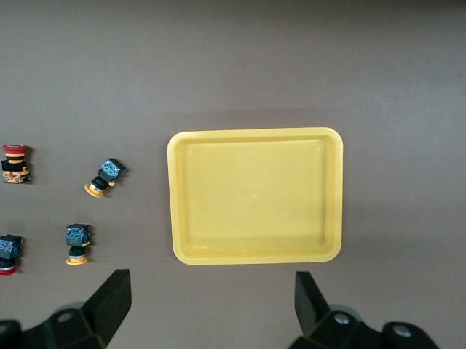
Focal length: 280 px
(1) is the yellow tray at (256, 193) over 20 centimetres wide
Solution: yes
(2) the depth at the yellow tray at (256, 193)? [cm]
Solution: about 57.3 centimetres
